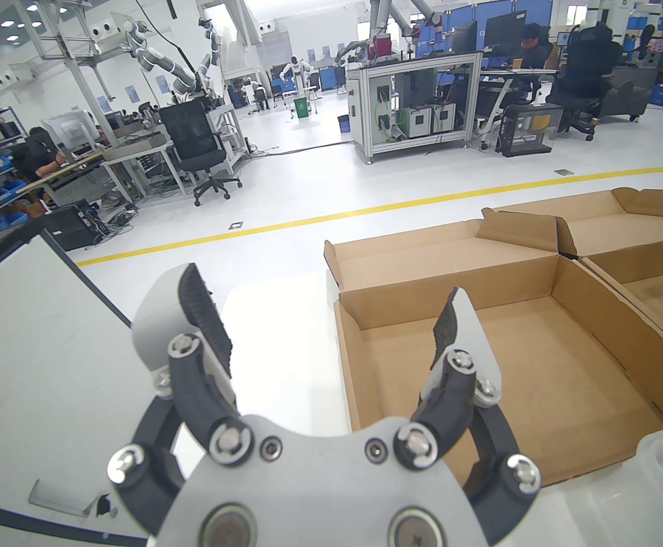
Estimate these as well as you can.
(1) Is it the case that the surface at (283, 101) lies farther from the camera than the surface at (488, 129)? True or false?
Solution: True
(2) What is the true 3D distance from the surface at (260, 183) to the surface at (533, 293)? Roughly is fine. Reply in plain English.
Solution: ~3201mm
(3) What's nearer the camera in this picture, the surface at (358, 366) or the surface at (260, 183)? Reply in plain English.
Solution: The surface at (358, 366) is closest.
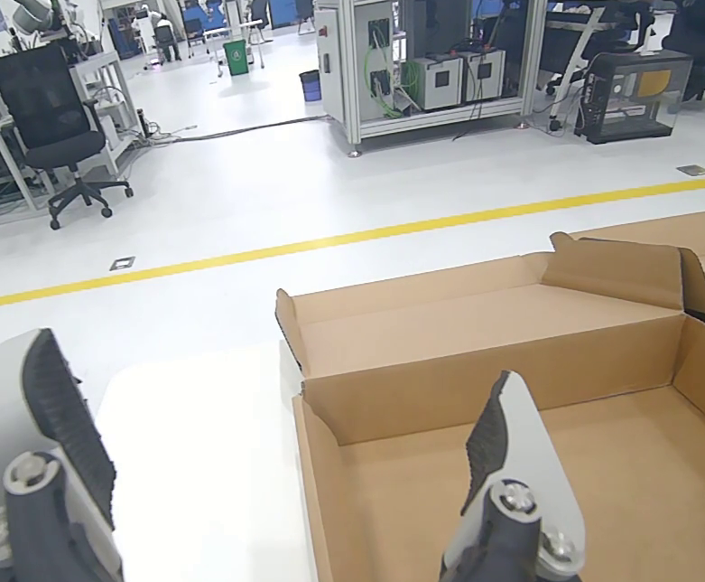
(4) Is it the case that the surface at (17, 88) lies farther from the camera than the surface at (346, 314)? True or false?
Solution: True
(5) What is the true 3D distance from the surface at (343, 467) to the surface at (346, 314)? Roughly is fine. Reply in plain English.
Solution: ~246mm
(6) What's nearer the camera in this picture, the surface at (518, 318) or the surface at (403, 30)? Reply in plain English.
Solution: The surface at (518, 318) is closest.
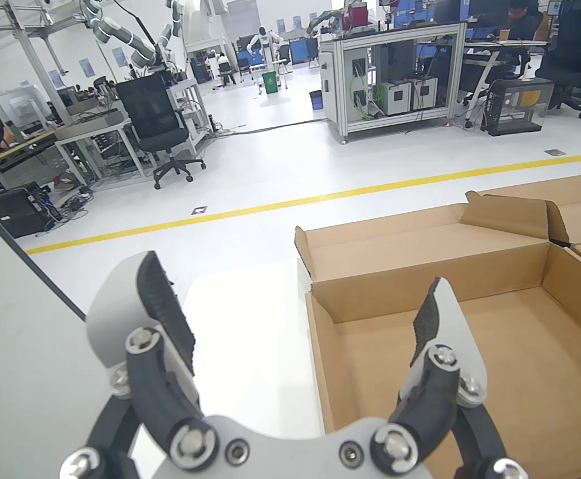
(7) Is it the case that the surface at (533, 121) lies farther from the camera than the surface at (37, 92)? True or false?
Solution: False
(8) What is the true 3D distance from the surface at (95, 100) to the surface at (100, 1)? Roughly is fine. Reply in plain English.
Solution: ~1139mm
(9) What's nearer the camera in this picture, the surface at (95, 100) or the surface at (100, 1)? Reply in plain English.
Solution: The surface at (100, 1) is closest.
